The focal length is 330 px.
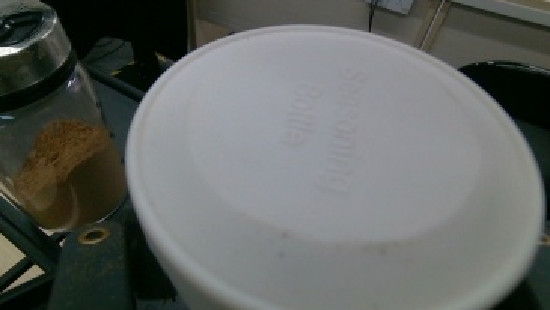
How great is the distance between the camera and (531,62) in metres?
1.191

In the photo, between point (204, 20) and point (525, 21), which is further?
point (204, 20)

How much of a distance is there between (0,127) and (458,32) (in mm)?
1414

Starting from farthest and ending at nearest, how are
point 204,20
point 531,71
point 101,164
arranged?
point 204,20 > point 531,71 > point 101,164

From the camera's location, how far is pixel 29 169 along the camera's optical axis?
13.8cm

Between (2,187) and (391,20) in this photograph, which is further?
(391,20)

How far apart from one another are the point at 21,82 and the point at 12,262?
0.478 m

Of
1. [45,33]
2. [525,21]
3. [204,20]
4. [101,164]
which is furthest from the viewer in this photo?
[204,20]

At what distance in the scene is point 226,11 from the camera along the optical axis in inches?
60.22

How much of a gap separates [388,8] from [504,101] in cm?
61.7

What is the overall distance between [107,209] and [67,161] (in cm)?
4.2

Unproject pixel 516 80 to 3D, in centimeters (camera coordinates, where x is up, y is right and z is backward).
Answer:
(16.9, 54.3, -75.4)

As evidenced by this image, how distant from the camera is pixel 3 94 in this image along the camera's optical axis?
11.4 centimetres

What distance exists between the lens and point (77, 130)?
0.142 m

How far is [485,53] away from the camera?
1.229 metres

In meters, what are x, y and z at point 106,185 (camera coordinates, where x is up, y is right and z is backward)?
(-0.016, -0.089, -0.168)

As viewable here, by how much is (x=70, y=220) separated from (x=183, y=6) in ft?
4.582

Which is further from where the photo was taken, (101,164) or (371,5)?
(371,5)

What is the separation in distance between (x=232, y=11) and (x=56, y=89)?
1.538 meters

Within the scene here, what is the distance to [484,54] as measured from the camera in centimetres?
123.7

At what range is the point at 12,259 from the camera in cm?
45.8

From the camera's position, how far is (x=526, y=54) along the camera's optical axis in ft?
3.876

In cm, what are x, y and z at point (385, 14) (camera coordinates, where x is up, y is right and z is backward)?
(54.3, 42.2, -126.8)
